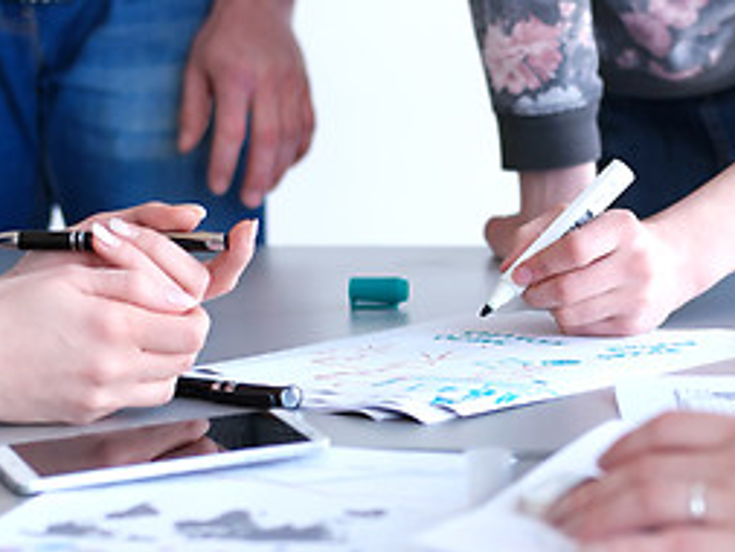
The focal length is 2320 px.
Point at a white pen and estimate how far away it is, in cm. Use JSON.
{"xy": [565, 225], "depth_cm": 124.4}
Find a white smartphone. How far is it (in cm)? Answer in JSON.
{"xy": [152, 451], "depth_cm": 100.5}
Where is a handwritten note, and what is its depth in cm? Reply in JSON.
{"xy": [477, 367], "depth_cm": 117.1}
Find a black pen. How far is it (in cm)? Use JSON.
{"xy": [88, 239], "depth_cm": 115.2}
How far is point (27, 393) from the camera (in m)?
1.058
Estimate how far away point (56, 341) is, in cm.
104.9
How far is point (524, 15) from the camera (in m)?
1.454
